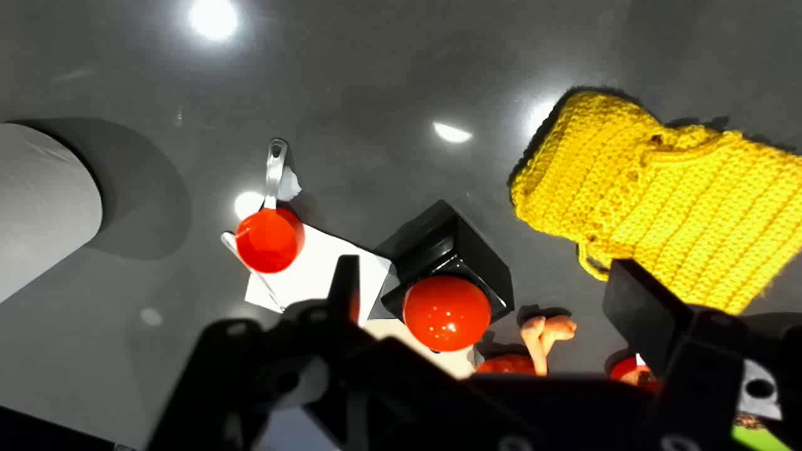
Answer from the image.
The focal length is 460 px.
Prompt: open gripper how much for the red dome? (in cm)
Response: 8.7 cm

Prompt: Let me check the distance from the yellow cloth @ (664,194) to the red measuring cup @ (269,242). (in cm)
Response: 40.8 cm

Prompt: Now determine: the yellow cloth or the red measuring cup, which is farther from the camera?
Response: the red measuring cup

